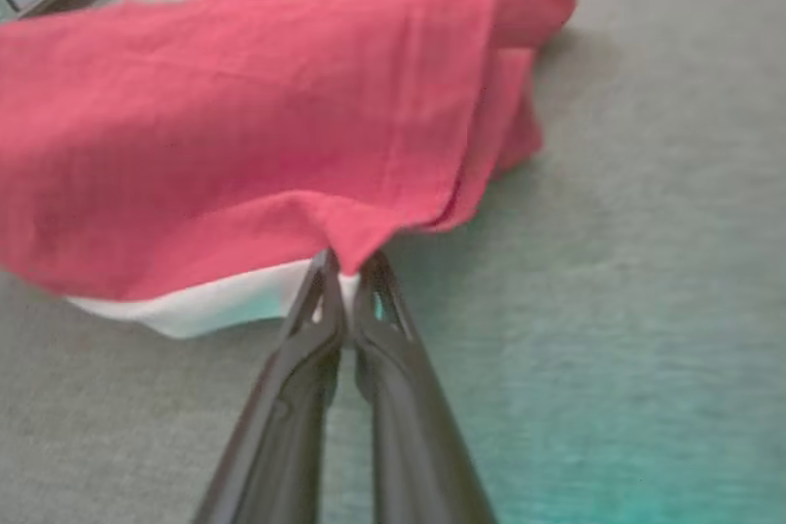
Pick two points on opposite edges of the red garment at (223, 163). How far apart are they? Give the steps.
True size ≈ 7.5 cm
Edge pixels: (184, 2), (250, 270)
Apparent size = √((250 − 184)² + (270 − 2)²) = 276 px
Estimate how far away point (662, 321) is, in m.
0.10
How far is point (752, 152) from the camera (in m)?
0.12
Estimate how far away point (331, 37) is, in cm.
11.4
